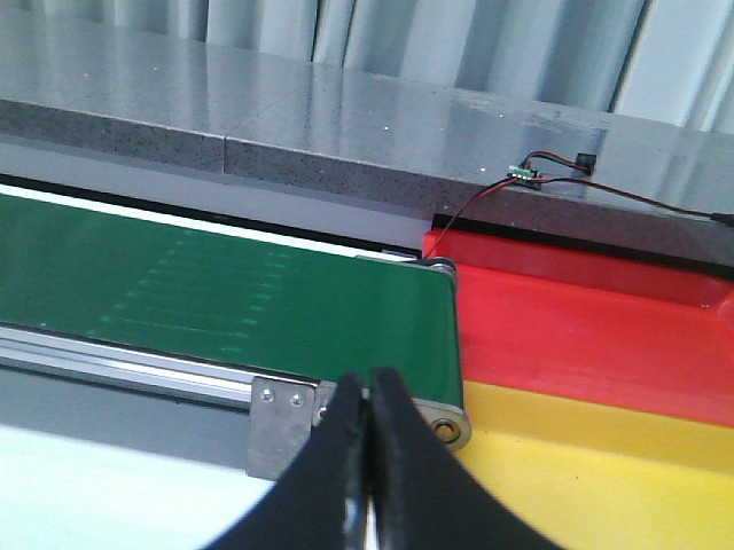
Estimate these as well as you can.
Q: Pixel column 454, row 313 is how far from the camera?
A: 38 cm
Q: I want to know how far pixel column 574, row 409 is from the camera.
A: 37 cm
Q: What's the distance to pixel column 515, row 50 from the camera position?
A: 109 cm
Q: Which is the far one, pixel column 57, row 380 or pixel column 366, row 368?
A: pixel column 57, row 380
